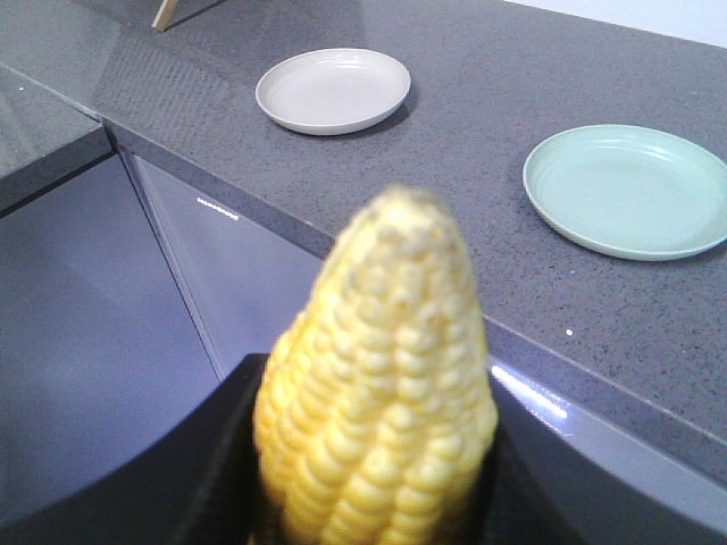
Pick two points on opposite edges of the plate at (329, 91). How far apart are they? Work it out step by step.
Real size ≈ 19.6 cm
Endpoints: (256, 91), (408, 91)
Apparent size = 408 − 256 = 152 px
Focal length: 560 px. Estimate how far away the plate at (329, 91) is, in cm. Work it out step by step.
Depth = focal length × real size ÷ apparent size = 560 × 19.6 ÷ 152 = 72.2 cm
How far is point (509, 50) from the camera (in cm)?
81.6
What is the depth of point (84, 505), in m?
0.07
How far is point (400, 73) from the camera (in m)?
0.75
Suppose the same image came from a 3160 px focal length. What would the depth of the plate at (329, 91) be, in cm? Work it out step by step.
Depth = focal length × real size ÷ apparent size = 3160 × 19.6 ÷ 152 = 407.5 cm
